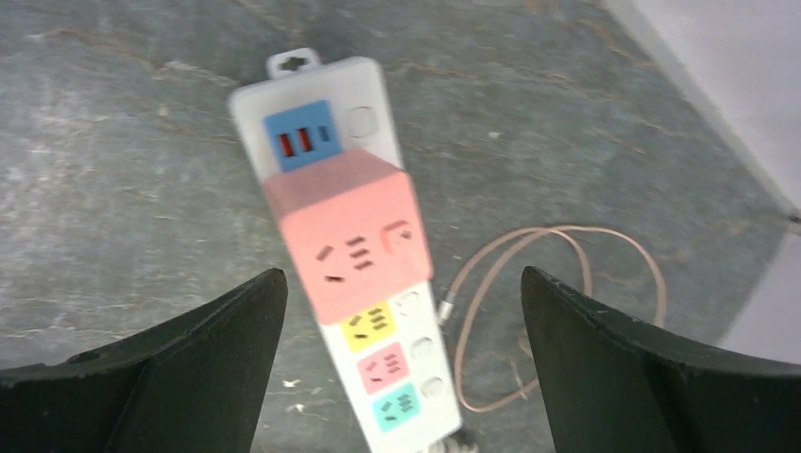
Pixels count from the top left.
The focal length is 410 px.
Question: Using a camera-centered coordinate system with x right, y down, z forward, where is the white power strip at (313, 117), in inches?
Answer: (-1.9, -2.2, 8.2)

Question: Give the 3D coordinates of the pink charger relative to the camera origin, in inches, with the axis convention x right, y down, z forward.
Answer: (-1.0, -0.4, 6.7)

